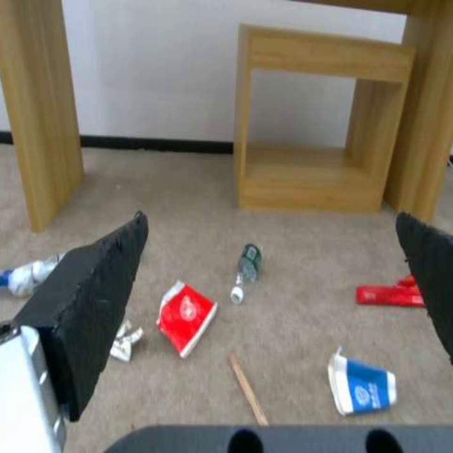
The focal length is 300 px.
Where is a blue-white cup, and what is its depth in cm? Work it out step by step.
Pixel: (361, 391)
Opposite edges: (328, 382), (394, 374)
Span in the image = √((394 − 328)² + (382 − 374)²) = 66 px
Actual span ≈ 12.8 cm
Depth = focal length × actual span ÷ span in the image = 300 × 12.8 ÷ 66 = 58.2 cm
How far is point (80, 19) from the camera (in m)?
1.303
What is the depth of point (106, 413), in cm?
55.3
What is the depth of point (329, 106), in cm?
152.9
